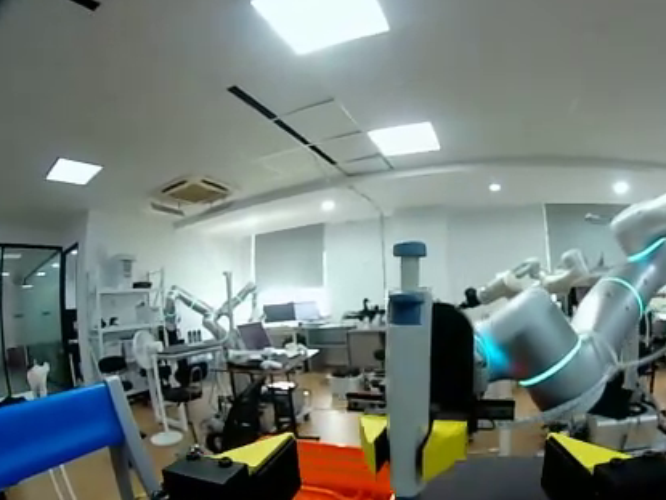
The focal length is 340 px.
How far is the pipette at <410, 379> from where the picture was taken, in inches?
6
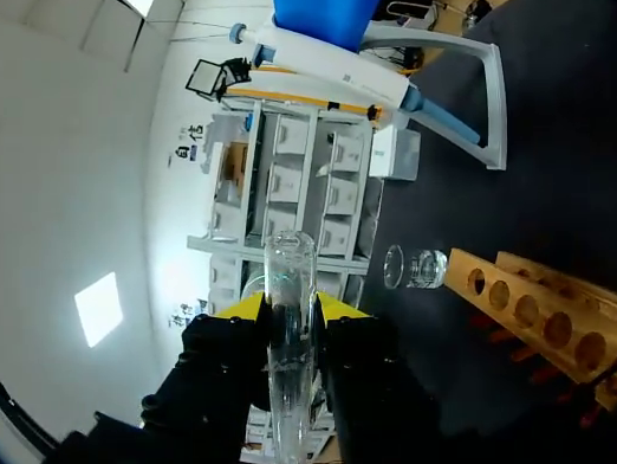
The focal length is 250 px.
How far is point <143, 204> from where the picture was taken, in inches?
90
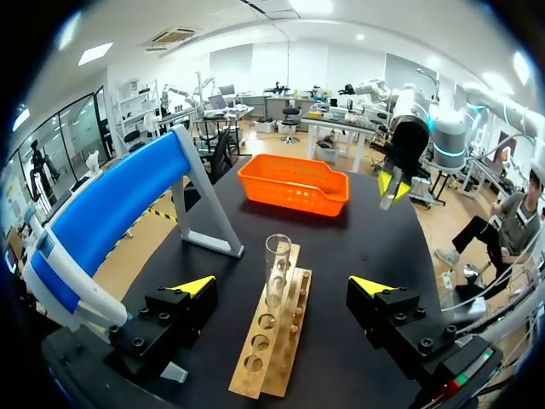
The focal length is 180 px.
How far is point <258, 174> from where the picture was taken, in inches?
23
